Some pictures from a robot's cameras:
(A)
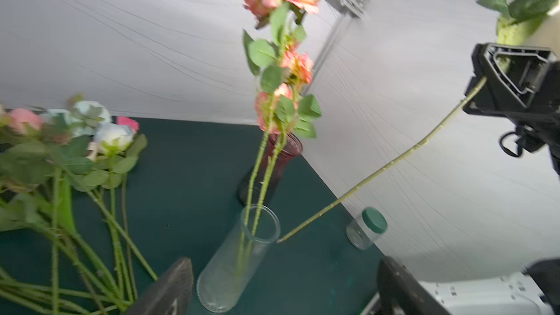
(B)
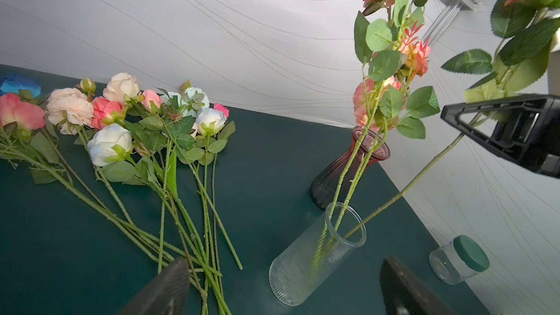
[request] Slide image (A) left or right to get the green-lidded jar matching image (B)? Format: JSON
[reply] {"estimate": "right"}
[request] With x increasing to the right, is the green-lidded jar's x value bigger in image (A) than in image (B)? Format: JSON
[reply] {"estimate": "no"}
